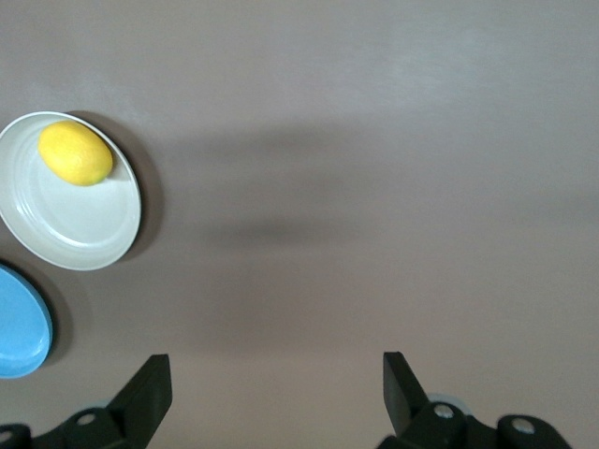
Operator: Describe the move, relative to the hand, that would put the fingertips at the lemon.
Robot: Left: 236mm, up: 115mm and forward: 241mm
